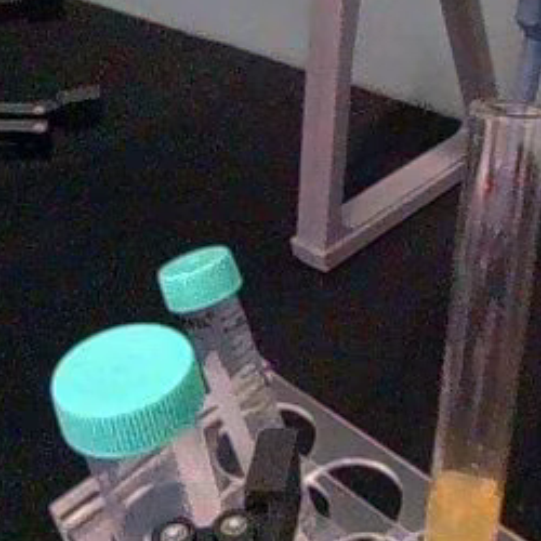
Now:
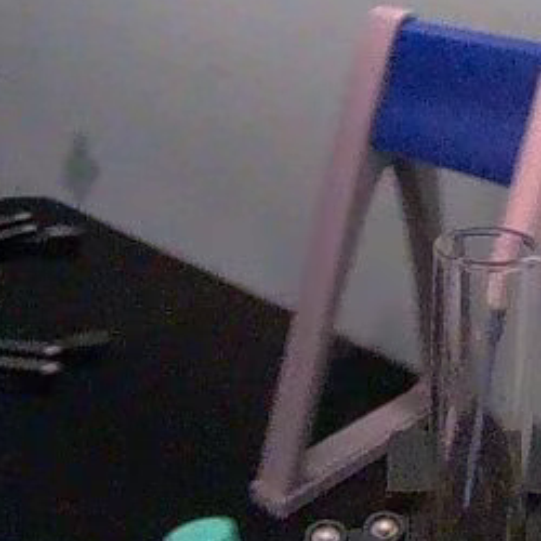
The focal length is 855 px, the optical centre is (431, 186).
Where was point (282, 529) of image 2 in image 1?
[319, 282]
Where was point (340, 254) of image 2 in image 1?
out of view
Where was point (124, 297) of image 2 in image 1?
[147, 80]
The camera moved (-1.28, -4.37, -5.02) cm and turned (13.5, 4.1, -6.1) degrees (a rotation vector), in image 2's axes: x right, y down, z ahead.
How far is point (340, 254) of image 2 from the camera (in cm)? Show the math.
In image 1: out of view, so can't triangulate
Depth by eye ~ 43.5 cm
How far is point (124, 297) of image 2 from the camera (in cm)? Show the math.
In image 1: (147, 80)
Lens distortion: small
With the camera's turn undone = (147, 80) rotated by (-13.5, -4.1, 6.1) degrees = (81, 248)
Parallax in y = 248 - 297 = -49 px
Pixels from centre = 248 - 186 = 62 px
Depth = (focal length * move down - pixels from centre * move ahead) / parallax = (855 * (-4.37) - 62 * (-5.02)) / (-49) = (-3736.35 - (-311.24)) / (-49) = -3425.11 / (-49) = 69.9 cm
